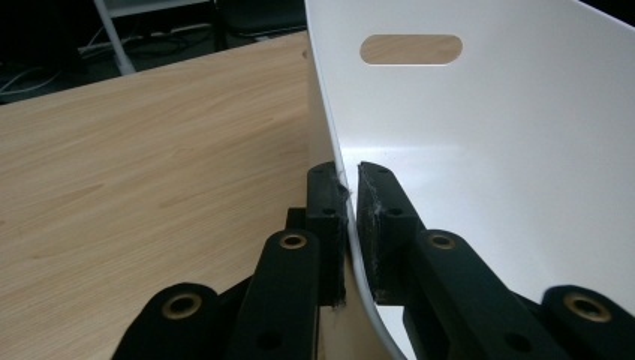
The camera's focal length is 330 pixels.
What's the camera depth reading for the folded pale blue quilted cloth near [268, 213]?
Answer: Not in the image
